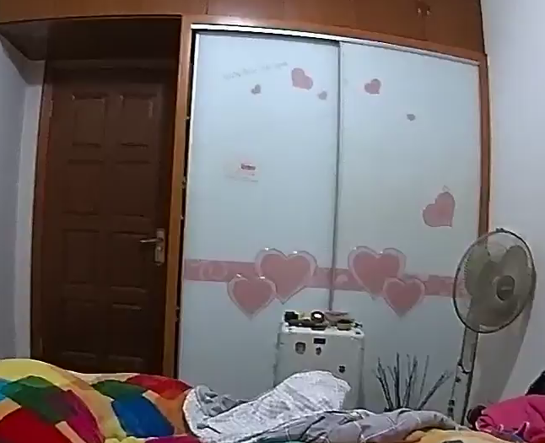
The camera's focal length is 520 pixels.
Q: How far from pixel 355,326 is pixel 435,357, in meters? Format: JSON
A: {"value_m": 0.56}
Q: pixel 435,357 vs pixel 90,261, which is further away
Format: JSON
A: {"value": "pixel 90,261"}
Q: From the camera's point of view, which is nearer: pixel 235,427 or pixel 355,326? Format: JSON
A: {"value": "pixel 235,427"}
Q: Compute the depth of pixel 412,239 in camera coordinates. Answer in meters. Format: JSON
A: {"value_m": 2.49}
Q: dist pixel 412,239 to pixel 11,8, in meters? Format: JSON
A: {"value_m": 2.35}
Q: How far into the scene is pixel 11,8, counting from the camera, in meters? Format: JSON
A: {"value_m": 2.30}
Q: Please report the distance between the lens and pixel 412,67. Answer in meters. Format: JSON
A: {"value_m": 2.52}
